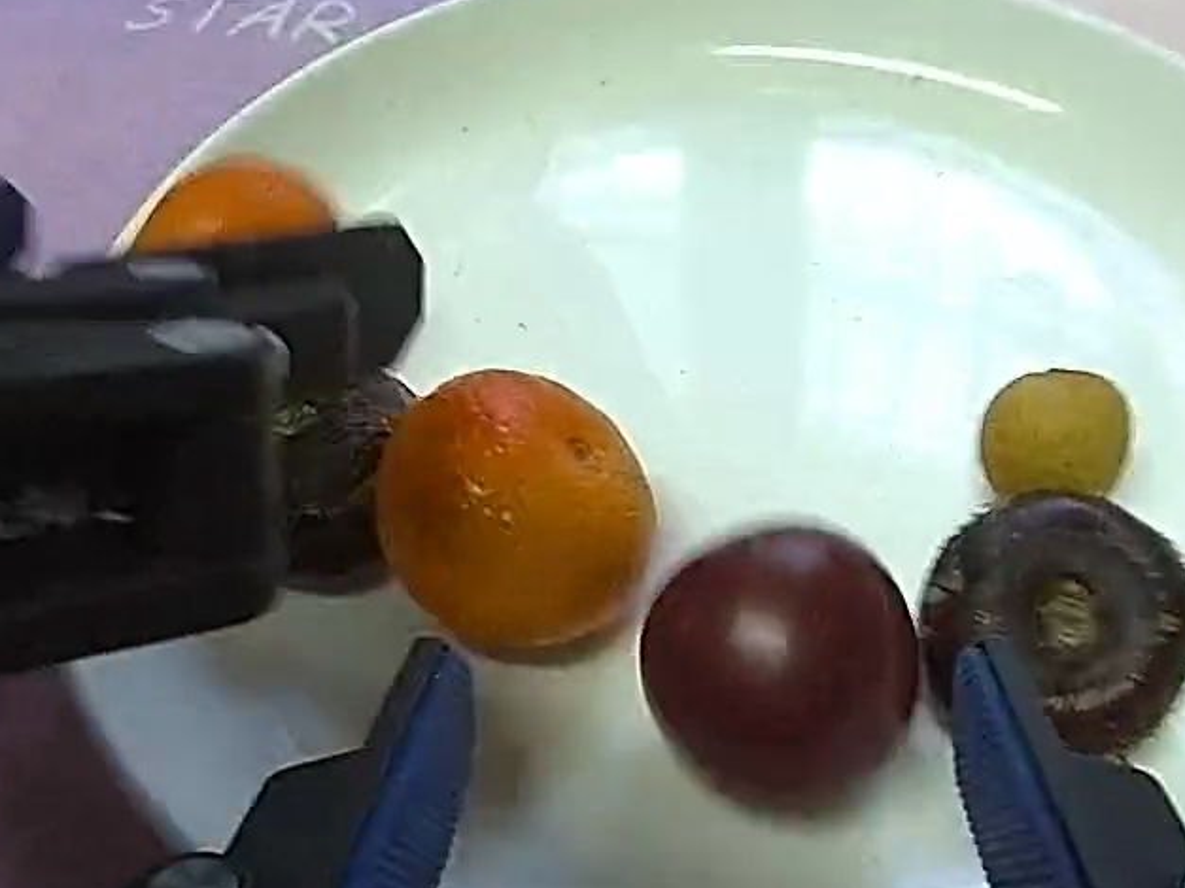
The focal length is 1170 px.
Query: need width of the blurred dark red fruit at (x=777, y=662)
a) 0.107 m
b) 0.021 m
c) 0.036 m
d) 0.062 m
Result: c) 0.036 m
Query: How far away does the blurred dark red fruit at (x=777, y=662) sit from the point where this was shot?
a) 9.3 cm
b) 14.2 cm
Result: b) 14.2 cm
